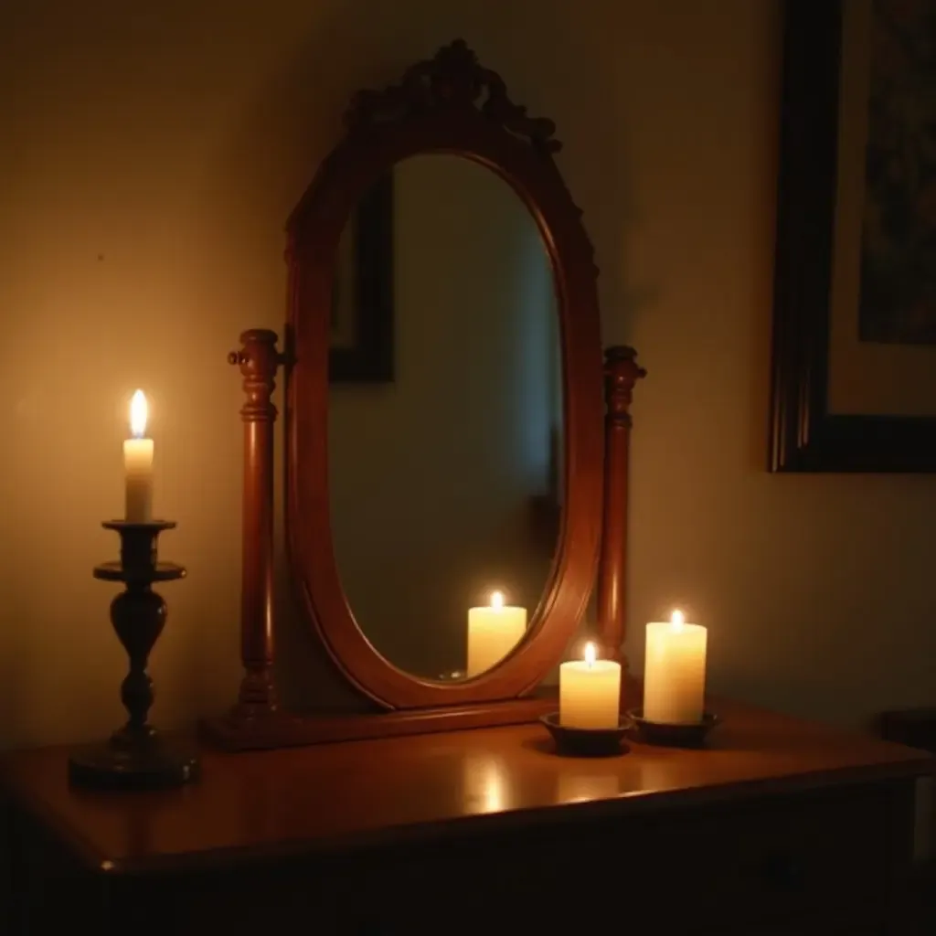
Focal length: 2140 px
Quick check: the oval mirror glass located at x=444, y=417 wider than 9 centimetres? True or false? true
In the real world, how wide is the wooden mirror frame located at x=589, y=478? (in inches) roughly 14.2 inches
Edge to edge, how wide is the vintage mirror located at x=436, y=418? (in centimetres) About 36.2 centimetres, judging by the image.
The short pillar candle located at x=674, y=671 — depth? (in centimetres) Roughly 202.5 centimetres from the viewpoint.
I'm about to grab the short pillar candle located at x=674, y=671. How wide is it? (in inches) That'd be about 2.2 inches.
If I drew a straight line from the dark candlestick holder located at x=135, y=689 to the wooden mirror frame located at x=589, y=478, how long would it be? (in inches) approx 20.6 inches
